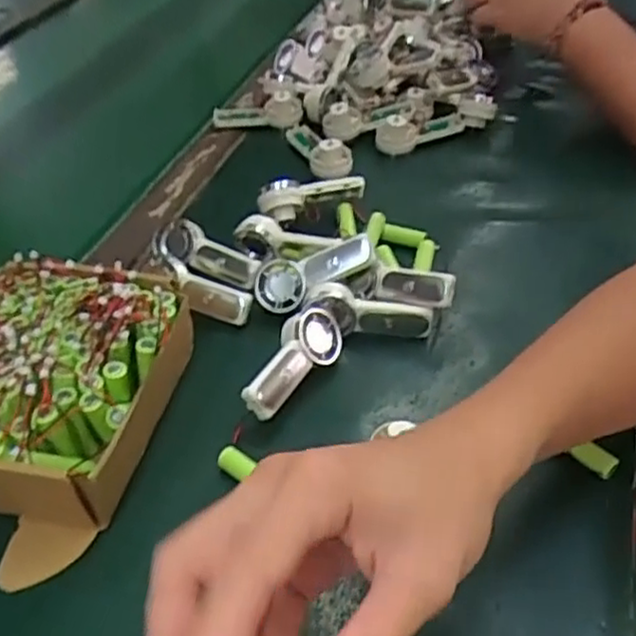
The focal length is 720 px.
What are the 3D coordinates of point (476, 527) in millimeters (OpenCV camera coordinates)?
(56, 74, 247)

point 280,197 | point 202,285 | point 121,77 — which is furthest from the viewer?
point 121,77

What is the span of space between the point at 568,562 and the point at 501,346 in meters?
0.176

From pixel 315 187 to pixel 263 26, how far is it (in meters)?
0.648

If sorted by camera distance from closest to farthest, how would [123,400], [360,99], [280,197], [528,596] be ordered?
[528,596] → [123,400] → [280,197] → [360,99]

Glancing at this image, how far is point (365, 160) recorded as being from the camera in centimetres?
69.5

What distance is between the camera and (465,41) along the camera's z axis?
2.560 ft

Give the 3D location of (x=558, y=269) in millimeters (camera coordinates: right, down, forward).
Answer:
(203, -41, 607)

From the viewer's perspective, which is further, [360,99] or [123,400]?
[360,99]

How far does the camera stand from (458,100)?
744 millimetres

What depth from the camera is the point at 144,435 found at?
42.4 centimetres

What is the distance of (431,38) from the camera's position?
2.496ft

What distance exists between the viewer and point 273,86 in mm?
768

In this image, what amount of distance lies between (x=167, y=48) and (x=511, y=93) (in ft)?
2.516

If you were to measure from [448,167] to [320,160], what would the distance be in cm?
12.3

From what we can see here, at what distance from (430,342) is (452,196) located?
193mm

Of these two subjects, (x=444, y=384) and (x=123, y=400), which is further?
(x=444, y=384)

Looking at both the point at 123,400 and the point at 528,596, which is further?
the point at 123,400

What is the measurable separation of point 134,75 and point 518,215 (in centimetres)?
103.3

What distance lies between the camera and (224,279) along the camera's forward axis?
1.907ft

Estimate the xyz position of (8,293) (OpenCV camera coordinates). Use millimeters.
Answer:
(-208, -16, 486)

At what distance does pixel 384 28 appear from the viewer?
799mm

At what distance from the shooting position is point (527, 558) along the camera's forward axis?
40.2cm
